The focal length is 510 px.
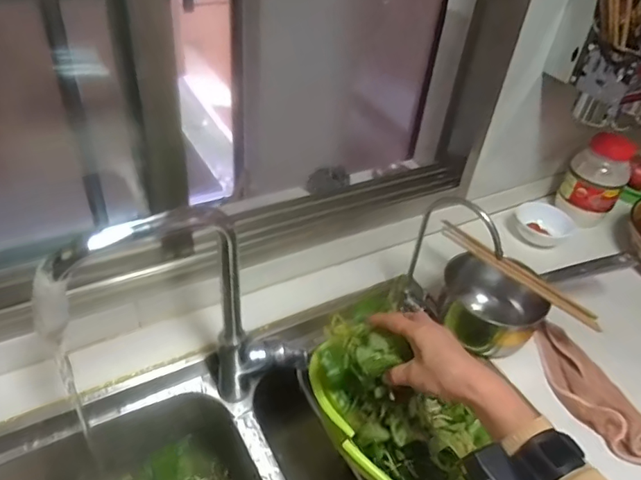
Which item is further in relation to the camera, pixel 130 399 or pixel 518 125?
pixel 518 125

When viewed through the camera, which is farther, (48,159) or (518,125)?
(48,159)

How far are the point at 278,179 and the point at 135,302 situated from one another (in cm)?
117.6

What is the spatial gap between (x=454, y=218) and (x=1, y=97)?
1.385 meters

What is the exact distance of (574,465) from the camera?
16.02 inches

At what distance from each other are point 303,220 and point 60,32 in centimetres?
102.2

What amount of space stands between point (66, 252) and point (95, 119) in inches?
53.19

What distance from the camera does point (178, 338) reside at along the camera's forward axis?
777 mm

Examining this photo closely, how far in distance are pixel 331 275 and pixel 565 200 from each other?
0.538 m

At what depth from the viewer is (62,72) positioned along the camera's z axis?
5.107 feet

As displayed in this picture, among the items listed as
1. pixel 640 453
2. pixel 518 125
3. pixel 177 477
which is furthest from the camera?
pixel 518 125

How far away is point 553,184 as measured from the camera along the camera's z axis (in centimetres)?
114.6

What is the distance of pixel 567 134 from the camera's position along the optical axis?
1.063 meters

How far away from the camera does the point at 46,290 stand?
455mm

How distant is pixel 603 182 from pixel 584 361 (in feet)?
1.334

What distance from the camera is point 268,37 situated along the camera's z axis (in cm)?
161.4

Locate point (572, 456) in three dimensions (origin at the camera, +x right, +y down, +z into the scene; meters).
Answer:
(0.200, 0.172, 0.408)

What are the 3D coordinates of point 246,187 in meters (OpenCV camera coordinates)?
(-0.294, -0.209, 2.044)

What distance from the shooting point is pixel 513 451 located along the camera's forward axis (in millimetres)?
423

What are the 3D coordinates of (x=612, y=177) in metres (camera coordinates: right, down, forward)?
(0.575, -0.124, 1.012)

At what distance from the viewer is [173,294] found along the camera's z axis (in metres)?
0.781

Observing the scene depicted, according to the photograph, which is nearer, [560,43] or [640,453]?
[640,453]

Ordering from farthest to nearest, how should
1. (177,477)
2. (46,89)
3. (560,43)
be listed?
(46,89) > (560,43) > (177,477)
